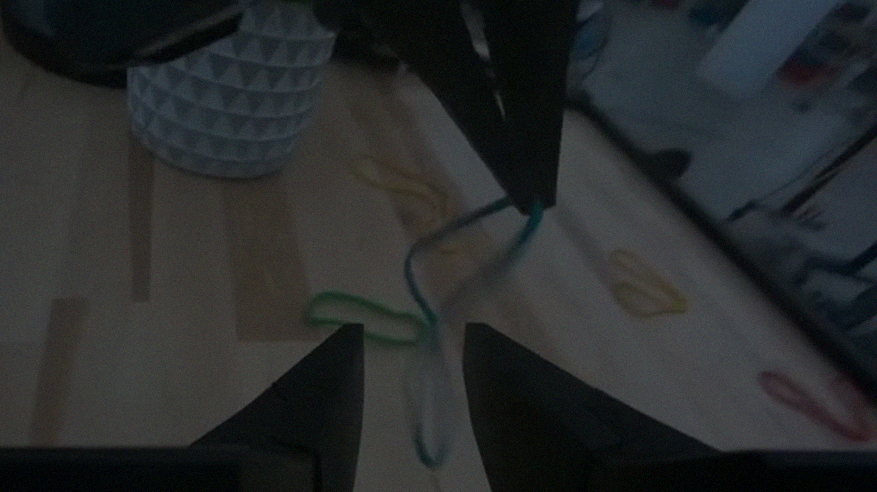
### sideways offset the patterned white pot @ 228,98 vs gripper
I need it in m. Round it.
left 0.10 metres

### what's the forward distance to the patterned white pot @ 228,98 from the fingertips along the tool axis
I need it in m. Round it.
0.24 metres

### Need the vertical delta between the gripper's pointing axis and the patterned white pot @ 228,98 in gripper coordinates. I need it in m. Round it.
up 0.03 metres

